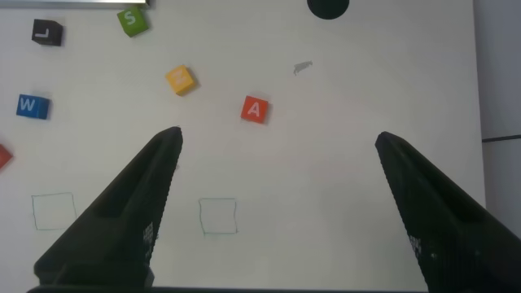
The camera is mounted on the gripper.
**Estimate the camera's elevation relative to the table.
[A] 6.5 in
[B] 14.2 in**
B

